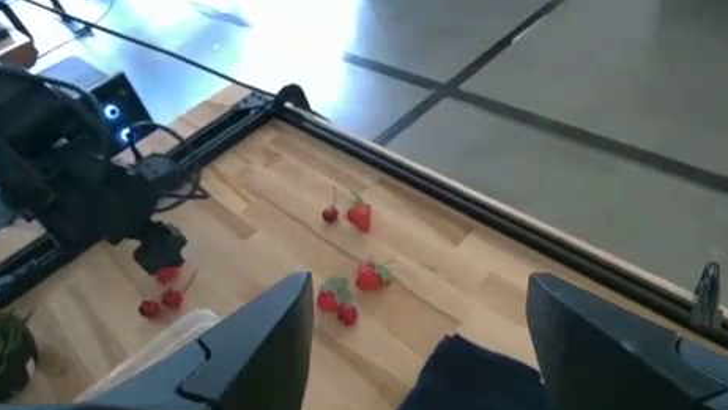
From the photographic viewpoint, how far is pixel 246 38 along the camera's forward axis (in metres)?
3.305

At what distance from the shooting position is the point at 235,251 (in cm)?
71.2

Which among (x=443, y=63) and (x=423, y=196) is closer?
(x=423, y=196)

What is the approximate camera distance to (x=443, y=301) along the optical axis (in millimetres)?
577

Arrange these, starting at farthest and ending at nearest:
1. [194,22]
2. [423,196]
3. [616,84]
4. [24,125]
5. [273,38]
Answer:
1. [194,22]
2. [273,38]
3. [616,84]
4. [423,196]
5. [24,125]

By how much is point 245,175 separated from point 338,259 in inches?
10.12

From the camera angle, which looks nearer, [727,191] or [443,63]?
[727,191]

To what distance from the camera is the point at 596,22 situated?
8.261 feet

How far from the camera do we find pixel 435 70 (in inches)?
100.31

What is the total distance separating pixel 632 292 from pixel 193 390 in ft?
1.806

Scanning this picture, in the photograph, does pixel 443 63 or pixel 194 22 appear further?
pixel 194 22

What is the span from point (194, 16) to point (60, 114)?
3645 mm

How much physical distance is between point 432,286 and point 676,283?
1.218 metres

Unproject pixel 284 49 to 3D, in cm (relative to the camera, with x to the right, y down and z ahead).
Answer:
(-47.0, -92.3, 307.5)

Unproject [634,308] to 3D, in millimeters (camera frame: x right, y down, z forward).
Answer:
(277, 106, 513)

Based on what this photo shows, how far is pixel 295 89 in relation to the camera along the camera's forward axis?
36.33 inches

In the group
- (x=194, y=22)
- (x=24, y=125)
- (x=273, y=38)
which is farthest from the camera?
(x=194, y=22)

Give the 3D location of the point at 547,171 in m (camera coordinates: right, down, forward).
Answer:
(0.688, -0.127, 1.897)

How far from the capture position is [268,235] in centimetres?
72.0

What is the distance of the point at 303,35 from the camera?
315.2 cm

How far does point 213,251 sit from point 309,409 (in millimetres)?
288

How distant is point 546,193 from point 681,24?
4.233ft

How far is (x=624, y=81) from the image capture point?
2158mm
